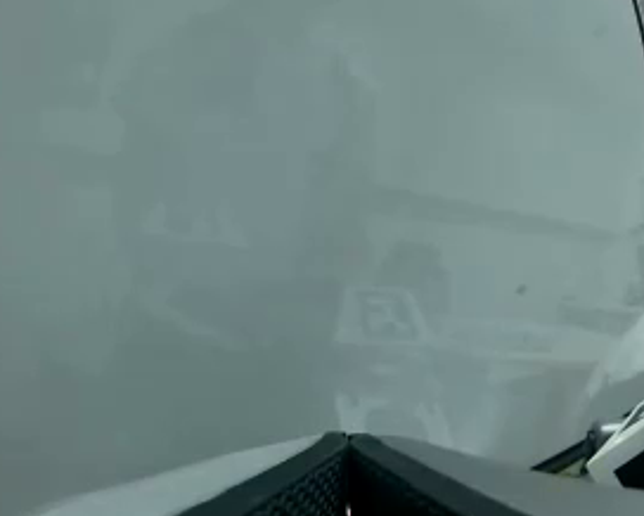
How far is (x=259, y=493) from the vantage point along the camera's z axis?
2.82 inches

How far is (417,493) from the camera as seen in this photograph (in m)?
0.071

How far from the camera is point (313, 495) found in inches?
3.25

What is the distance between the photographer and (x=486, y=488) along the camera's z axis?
2.61 inches

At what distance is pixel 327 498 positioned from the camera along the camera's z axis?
88 millimetres

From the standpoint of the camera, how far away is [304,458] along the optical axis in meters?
0.090

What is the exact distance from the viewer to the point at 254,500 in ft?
0.226

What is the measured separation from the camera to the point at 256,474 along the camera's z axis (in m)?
0.080

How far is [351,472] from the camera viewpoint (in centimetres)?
9.5
